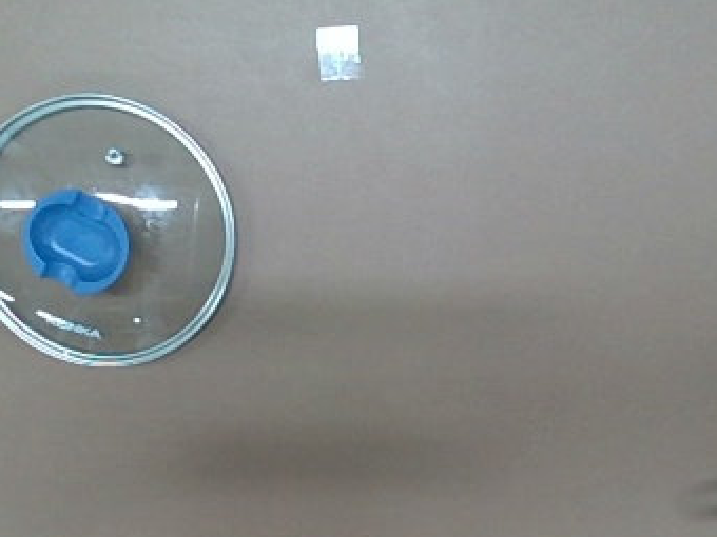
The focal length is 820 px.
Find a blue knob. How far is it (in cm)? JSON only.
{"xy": [74, 230], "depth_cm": 46.7}
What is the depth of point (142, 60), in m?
0.494
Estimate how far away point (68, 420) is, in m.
0.554
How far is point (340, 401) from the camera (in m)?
0.553
